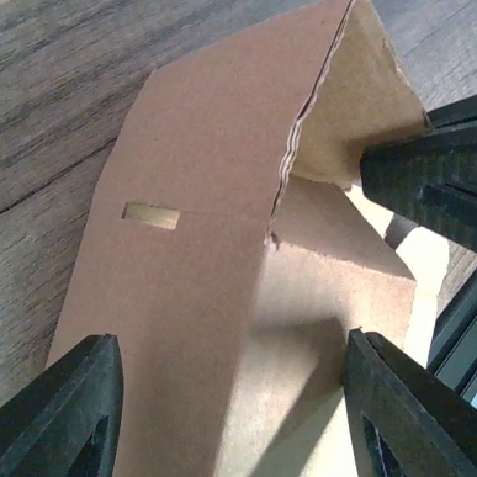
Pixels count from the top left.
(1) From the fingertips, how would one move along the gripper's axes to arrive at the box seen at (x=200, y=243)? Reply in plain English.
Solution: To bring the fingertips to the box seen at (x=200, y=243), the gripper must move 0.6 cm to the left, 2.2 cm up and 0.8 cm forward.
